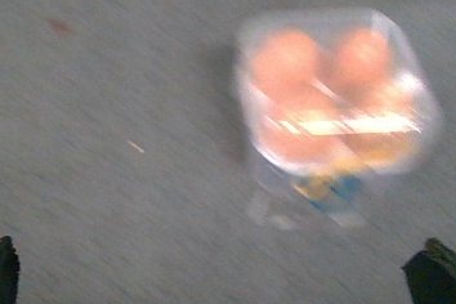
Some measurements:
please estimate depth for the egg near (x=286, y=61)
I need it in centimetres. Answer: The egg near (x=286, y=61) sits about 29.8 centimetres away.
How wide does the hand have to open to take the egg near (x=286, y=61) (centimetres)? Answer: 3.5 centimetres, roughly.
